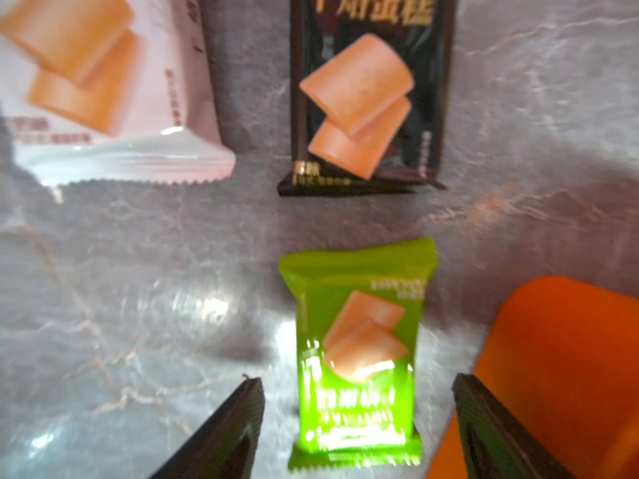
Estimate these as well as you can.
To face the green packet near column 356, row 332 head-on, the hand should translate 1 millimetre to the left and 18 millimetres up.
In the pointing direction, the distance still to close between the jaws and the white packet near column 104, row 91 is 12 millimetres.
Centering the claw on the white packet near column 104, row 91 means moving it 63 millimetres to the left and 88 millimetres up.
